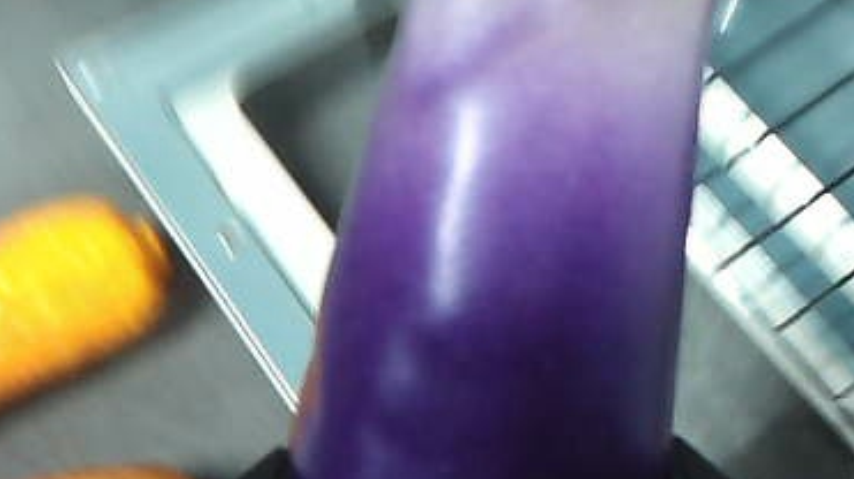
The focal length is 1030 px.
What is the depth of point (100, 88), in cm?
34.5
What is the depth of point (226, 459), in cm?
33.3
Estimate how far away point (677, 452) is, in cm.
11.6
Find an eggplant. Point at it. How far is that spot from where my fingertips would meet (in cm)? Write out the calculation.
Where the fingertips would meet: at (480, 478), depth ~ 12.3 cm
Eggplant: at (512, 328), depth ~ 9.6 cm
Ahead = object depth - fingertip depth = 9.6 - 12.3 = -2.7 cm
Right of the fingertips ~ 0.3 cm
Down from the fingertips ~ -2.0 cm
Straight-line distance = sqrt(ahead**2 + right**2 + down**2) = sqrt((-2.7)**2 + 0.3**2 + (-2.0)**2) = 3.4 cm
